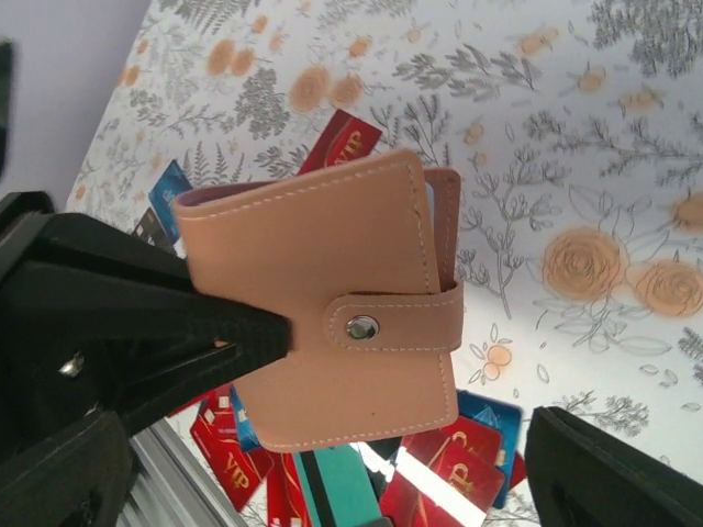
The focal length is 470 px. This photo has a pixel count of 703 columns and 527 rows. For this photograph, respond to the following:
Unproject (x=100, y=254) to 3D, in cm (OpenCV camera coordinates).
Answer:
(-7.8, -0.3, 14.0)

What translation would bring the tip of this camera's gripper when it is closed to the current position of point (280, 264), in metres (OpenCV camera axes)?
(-0.016, -0.035, 0.039)

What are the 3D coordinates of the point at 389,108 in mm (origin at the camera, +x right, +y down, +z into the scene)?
(27, -113, 347)

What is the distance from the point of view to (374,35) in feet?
1.215

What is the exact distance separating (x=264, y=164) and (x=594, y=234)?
266mm

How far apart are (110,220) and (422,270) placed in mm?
504

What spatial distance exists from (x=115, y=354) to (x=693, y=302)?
25.0 centimetres

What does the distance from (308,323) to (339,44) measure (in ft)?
1.027

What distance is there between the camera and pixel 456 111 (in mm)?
317

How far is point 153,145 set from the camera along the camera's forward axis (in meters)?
0.518

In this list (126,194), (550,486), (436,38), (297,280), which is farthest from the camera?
(126,194)

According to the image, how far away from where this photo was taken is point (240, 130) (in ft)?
1.436

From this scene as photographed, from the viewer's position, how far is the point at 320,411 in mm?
166

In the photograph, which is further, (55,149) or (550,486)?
(55,149)

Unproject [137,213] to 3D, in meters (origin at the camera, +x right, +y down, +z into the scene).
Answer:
(-0.237, -0.055, 0.507)

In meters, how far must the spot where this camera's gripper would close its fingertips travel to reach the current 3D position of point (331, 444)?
0.085

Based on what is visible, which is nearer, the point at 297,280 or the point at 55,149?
the point at 297,280

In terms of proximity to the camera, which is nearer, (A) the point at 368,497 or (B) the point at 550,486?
(B) the point at 550,486

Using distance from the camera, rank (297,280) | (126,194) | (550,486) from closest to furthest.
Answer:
1. (550,486)
2. (297,280)
3. (126,194)

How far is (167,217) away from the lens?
0.472m

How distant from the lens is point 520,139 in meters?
0.289

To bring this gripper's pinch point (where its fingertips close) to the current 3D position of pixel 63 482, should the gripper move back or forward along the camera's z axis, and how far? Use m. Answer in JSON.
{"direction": "back", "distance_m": 0.023}

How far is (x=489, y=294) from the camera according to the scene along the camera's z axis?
27.9 cm

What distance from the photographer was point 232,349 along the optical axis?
150mm

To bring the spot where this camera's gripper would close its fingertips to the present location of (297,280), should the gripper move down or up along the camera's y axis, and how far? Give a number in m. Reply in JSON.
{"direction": "up", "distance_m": 0.030}

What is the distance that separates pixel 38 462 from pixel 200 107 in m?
0.470

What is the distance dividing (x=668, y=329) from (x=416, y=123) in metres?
0.194
